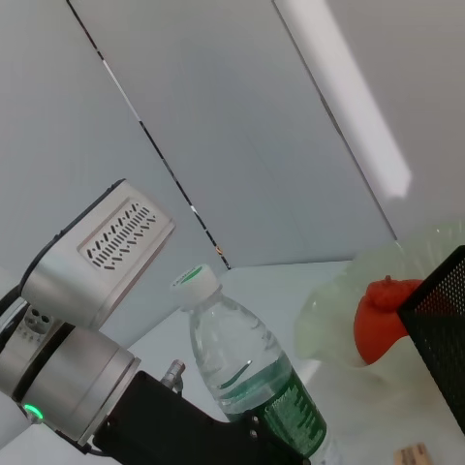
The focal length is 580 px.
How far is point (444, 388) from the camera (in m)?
0.362
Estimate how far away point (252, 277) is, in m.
0.923
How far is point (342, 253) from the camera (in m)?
0.781
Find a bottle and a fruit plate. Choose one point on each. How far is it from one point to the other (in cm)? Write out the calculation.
Bottle: pixel (247, 372), depth: about 39.4 cm
Fruit plate: pixel (325, 324), depth: about 56.1 cm
Difference in the image plane: about 7.9 cm
Depth difference = 56.1 - 39.4 = 16.7 cm
Straight-line distance = sqrt(difference in the image plane^2 + depth difference^2) = sqrt(7.9^2 + 16.7^2) = 18.5 cm
